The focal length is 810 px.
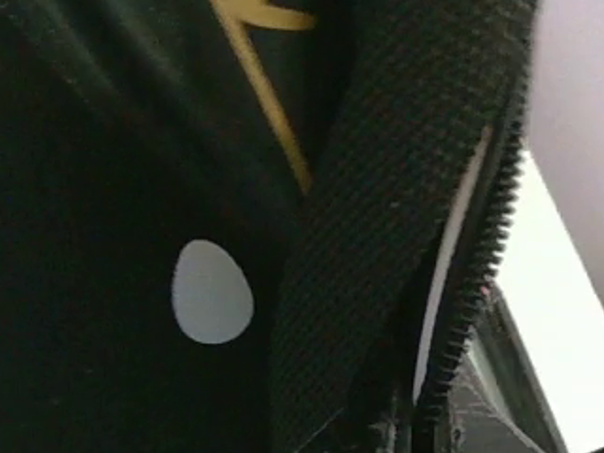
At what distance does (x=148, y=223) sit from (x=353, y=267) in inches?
3.55

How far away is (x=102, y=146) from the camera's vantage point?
193 millimetres

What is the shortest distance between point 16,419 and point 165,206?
0.191 feet

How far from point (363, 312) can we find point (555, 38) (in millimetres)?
634

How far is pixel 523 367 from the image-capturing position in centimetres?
50.9

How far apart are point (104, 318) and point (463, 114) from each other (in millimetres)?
122

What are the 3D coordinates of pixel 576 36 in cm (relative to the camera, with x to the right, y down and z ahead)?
(23.7, -16.5, 67.9)

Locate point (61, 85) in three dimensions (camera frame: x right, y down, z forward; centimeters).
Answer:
(-5.1, -3.0, 18.9)

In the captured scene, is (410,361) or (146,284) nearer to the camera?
(410,361)

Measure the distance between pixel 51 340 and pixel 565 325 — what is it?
1.643 ft

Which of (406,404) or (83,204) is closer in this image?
(406,404)

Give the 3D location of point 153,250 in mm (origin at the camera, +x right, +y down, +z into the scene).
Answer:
(-34, 6, 199)

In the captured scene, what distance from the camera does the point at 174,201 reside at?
0.640 feet

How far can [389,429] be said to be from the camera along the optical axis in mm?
98

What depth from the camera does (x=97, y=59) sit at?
186mm

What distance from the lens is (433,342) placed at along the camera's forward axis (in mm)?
112

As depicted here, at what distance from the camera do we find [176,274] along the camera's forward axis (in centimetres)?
19.9

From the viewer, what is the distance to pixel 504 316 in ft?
1.668

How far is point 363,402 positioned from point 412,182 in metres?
0.030

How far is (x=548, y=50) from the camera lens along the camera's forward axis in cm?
69.7
